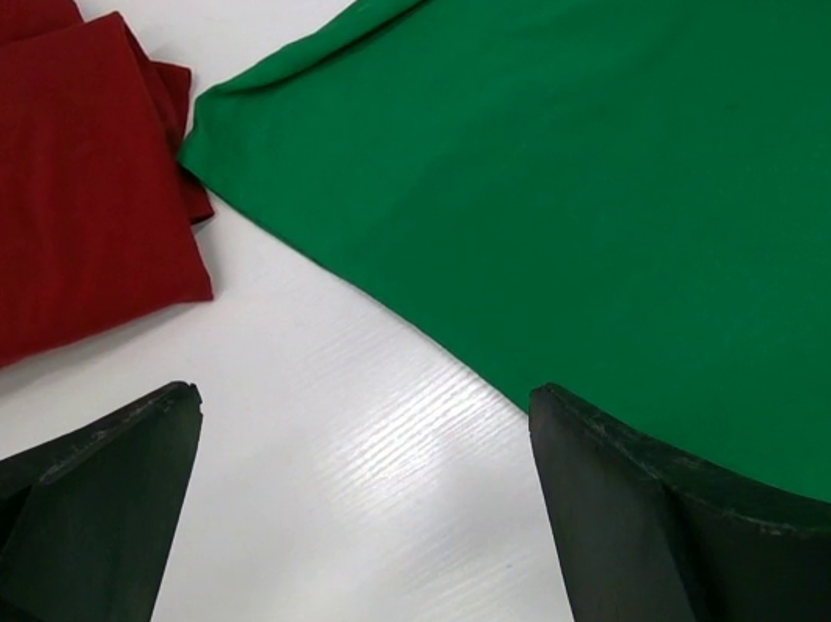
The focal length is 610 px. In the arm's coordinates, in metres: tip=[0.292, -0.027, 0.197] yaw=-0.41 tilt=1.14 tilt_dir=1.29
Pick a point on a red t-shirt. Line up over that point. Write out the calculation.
Red t-shirt: at (22, 194)
Going straight down, the gripper lands at: (466, 432)
Gap right in the image ≈ -0.243 m
Gap up in the image ≈ 0.137 m
Image right, in the arm's axes = (cos(yaw), sin(yaw)) = (cos(-0.41), sin(-0.41)) = (0.917, -0.399)
Image up, in the arm's axes = (-sin(yaw), cos(yaw)) = (0.399, 0.917)
Move = gap right × image right + gap up × image up = -0.243 × (0.917, -0.399) + 0.137 × (0.399, 0.917) = (-0.168, 0.223) m
New position = tip + move = (0.292, -0.027) + (-0.168, 0.223) = (0.124, 0.196) m
Length of the move = √((-0.168)² + 0.223²) = 0.279 m
Lined up before the move (within 0.02 m)? 0.279 ≥ 0.02, so no
